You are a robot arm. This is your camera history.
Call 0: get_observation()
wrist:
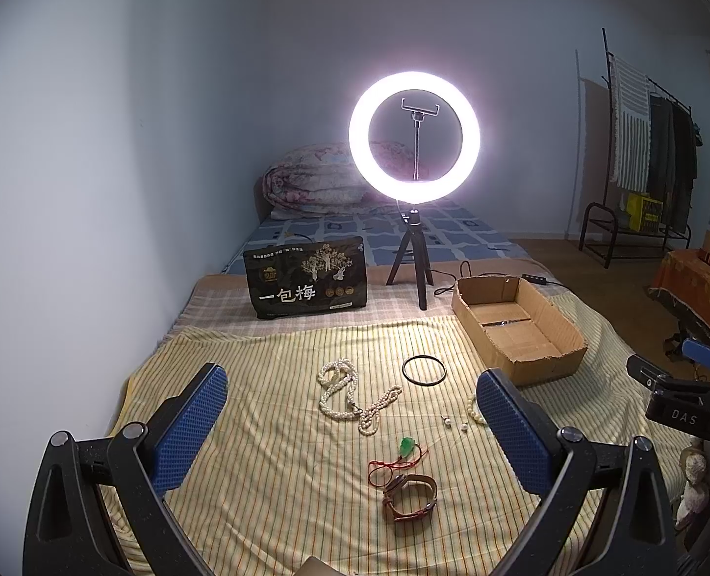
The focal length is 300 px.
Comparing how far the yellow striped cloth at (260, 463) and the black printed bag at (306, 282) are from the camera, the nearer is the yellow striped cloth.
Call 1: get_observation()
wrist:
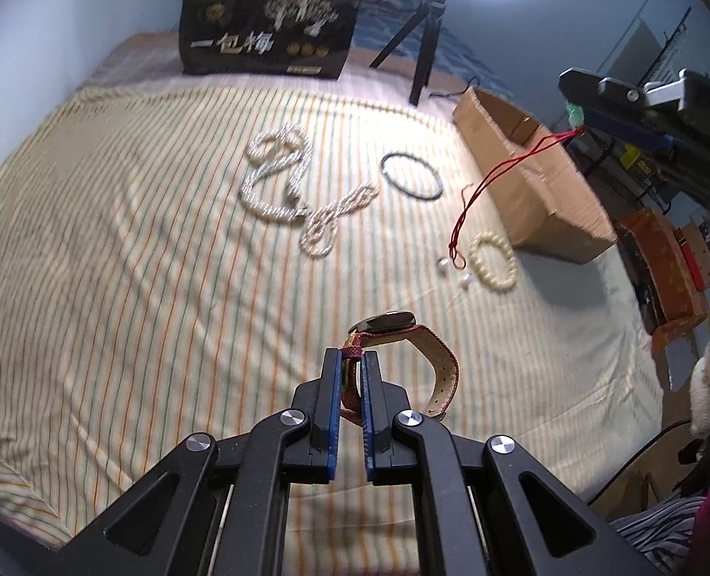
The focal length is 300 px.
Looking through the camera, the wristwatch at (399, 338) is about 5.6 inches away.
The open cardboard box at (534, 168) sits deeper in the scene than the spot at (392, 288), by 6.9 inches.
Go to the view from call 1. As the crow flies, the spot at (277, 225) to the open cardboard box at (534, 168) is 16.4 inches.
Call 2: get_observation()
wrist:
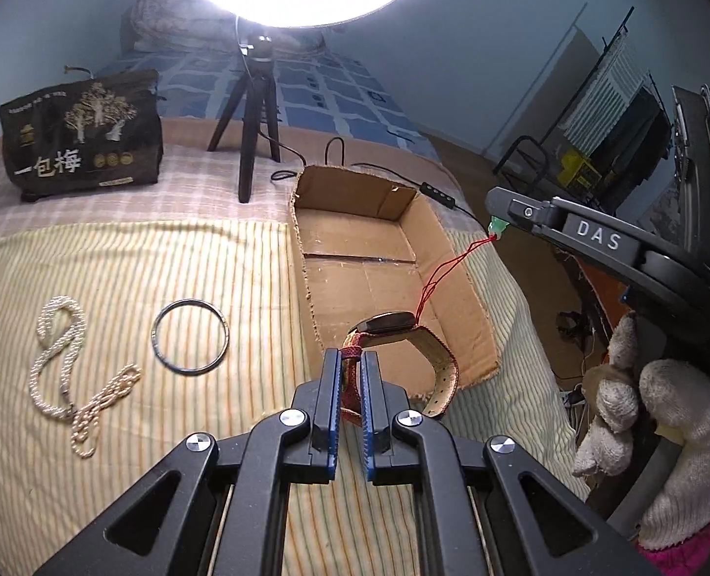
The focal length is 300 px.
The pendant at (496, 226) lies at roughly 6.9 inches from the camera.
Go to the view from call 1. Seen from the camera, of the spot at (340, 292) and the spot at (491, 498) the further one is the spot at (340, 292).
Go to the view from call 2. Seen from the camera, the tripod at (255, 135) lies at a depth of 12.3 inches.
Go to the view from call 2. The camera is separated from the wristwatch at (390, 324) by 5.4 inches.
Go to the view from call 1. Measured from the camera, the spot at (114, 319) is 6.0 inches away.
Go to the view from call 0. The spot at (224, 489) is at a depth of 10.8 inches.
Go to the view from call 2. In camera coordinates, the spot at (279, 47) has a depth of 30.2 inches.
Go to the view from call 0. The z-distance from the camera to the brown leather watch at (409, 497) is 10.8 inches.
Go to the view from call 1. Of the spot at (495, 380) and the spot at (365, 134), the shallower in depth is the spot at (495, 380).
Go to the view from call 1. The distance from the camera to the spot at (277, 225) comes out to 8.6 inches.
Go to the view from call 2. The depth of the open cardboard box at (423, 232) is 14.7 inches.
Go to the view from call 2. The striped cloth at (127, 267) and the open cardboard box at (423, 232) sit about 13.4 inches from each other.
